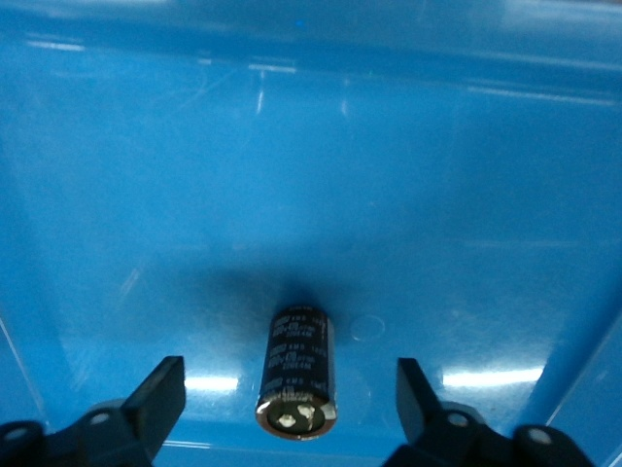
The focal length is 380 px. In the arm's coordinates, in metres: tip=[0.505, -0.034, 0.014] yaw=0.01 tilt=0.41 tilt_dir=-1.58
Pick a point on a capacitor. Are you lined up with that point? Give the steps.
Capacitor: pixel (296, 374)
Spot straight below the gripper: (290, 380)
Error right in the image ~ 0.005 m
Error up in the image ~ 0.024 m
Image right, in the arm's axes = (cos(yaw), sin(yaw)) = (cos(0.01), sin(0.01)) = (1.000, 0.010)
Image up, in the arm's axes = (-sin(yaw), cos(yaw)) = (-0.010, 1.000)
Move = error right * image right + error up * image up = 0.005 * (1.000, 0.010) + 0.024 * (-0.010, 1.000) = (0.005, 0.024) m
Goal = tip + move = (0.505, -0.034) + (0.005, 0.024) = (0.510, -0.010) m
Length of the move = sqrt(0.005**2 + 0.024**2) = 0.025 m
Lined up (within 0.02 m)? 0.025 >= 0.02, so no
